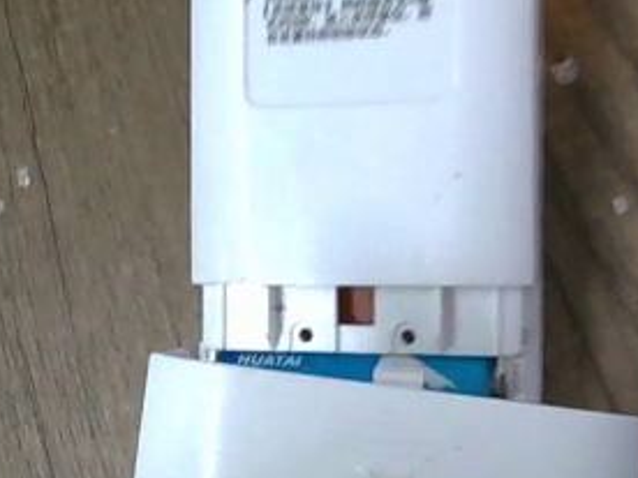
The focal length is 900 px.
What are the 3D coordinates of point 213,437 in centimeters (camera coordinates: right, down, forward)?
(-1.0, 2.0, 9.0)

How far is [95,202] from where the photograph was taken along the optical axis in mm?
183

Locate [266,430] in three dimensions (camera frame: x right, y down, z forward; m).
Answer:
(-0.005, 0.019, 0.089)

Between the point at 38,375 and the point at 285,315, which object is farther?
the point at 38,375

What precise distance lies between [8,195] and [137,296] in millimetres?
40

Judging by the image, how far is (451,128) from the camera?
12.9 centimetres

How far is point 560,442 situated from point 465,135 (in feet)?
0.18

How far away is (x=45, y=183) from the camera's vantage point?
0.617ft

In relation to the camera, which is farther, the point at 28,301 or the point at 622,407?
the point at 28,301

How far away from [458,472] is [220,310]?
6.1cm

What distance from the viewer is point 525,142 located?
0.426 feet

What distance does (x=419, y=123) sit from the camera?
130 millimetres

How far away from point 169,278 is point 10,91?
6.0 cm

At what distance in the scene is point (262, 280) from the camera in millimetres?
135

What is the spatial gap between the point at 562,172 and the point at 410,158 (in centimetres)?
3.5

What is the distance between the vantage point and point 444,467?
0.09 meters

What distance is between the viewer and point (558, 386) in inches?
5.55

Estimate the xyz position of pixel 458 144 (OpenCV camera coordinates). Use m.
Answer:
(0.020, -0.014, 0.129)

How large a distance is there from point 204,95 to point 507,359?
6.1cm

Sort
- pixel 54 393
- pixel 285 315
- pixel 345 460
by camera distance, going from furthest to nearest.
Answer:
pixel 54 393 → pixel 285 315 → pixel 345 460

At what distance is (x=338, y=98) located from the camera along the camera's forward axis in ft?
0.44

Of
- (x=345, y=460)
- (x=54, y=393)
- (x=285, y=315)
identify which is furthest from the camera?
(x=54, y=393)
